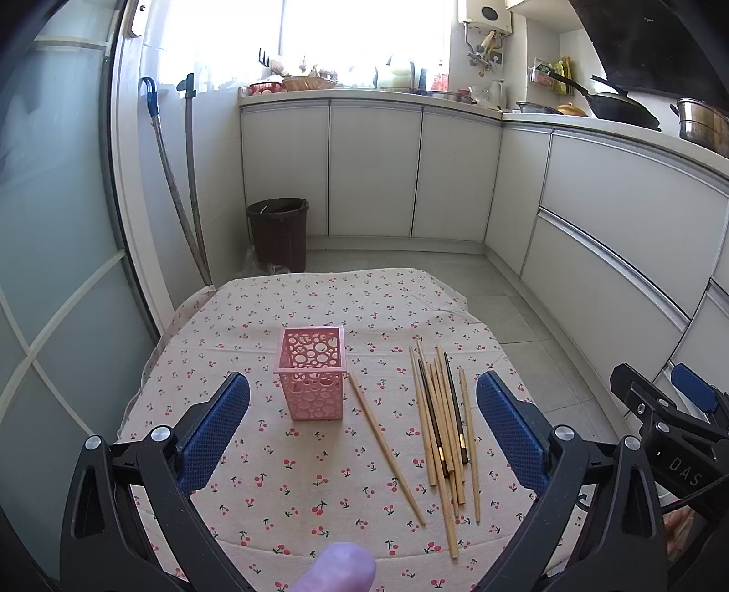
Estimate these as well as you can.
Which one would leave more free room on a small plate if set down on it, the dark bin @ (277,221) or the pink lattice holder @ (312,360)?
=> the pink lattice holder
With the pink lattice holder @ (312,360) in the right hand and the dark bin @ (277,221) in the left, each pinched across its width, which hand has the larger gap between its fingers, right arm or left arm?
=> left arm
